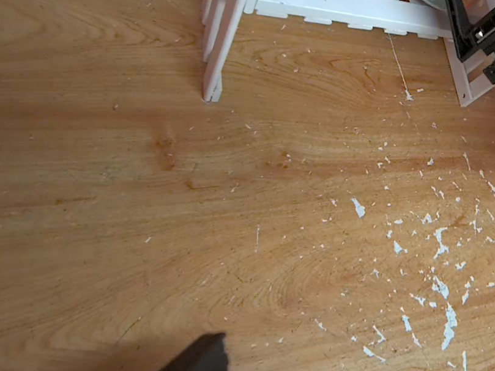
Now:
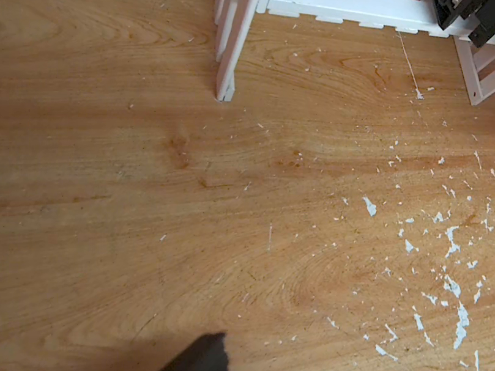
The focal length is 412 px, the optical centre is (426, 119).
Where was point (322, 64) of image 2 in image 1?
[311, 65]
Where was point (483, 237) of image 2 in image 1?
[471, 238]
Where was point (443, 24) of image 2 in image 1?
[433, 27]
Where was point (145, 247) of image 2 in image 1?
[129, 249]
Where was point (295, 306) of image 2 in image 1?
[282, 308]
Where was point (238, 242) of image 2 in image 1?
[225, 244]
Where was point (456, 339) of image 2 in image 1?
[444, 340]
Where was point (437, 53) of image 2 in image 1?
[427, 55]
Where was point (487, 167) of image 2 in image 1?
[476, 169]
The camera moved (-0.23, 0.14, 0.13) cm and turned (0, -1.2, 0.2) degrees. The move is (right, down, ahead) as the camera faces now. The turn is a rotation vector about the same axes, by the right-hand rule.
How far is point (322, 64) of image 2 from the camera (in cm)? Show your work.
Same point in image 1: (311, 65)
Lens distortion: small
With the camera's turn undone = (311, 65) rotated by (0, 1.2, -0.2) degrees = (320, 66)
Parallax in x = 320 - 322 = -2 px, too small to triangulate
Estimated depth ≈ 42.0 cm
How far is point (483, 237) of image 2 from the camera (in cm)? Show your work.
Same point in image 1: (471, 238)
Lens distortion: small, but non-square pixels can throw off triangulation
Estimated depth ≈ 44.5 cm
